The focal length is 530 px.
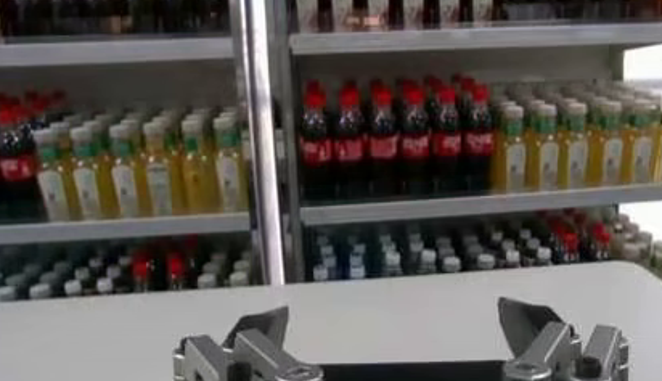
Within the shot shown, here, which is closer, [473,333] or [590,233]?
[473,333]

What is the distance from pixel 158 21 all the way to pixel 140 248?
1.786 ft

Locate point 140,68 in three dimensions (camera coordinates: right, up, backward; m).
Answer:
(-0.488, 0.315, -1.436)

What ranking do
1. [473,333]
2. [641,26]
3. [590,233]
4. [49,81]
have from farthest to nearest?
[49,81] > [590,233] > [641,26] > [473,333]

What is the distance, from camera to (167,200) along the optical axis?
1.17 m

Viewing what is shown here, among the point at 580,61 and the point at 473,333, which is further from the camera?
the point at 580,61

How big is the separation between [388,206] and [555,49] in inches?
28.37

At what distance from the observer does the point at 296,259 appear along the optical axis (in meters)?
1.15

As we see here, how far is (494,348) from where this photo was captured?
476 mm

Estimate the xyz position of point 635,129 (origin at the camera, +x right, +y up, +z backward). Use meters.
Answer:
(0.685, 0.138, -1.135)

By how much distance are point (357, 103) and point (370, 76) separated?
31.5 centimetres

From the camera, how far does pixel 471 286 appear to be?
59.6 cm

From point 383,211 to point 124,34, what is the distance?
64.4 centimetres

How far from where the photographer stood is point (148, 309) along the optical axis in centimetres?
59.4

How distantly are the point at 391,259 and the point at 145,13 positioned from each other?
72.6 centimetres

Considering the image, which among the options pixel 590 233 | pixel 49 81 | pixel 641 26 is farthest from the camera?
pixel 49 81

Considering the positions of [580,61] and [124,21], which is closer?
[124,21]

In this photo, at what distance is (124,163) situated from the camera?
1.16m

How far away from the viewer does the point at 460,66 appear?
1.44 m

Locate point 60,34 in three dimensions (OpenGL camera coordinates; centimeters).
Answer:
(-54.5, 31.5, -114.0)

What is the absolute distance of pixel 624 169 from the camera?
45.44 inches

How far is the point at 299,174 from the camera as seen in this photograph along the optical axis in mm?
1165

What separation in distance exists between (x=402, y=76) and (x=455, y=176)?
39.4cm
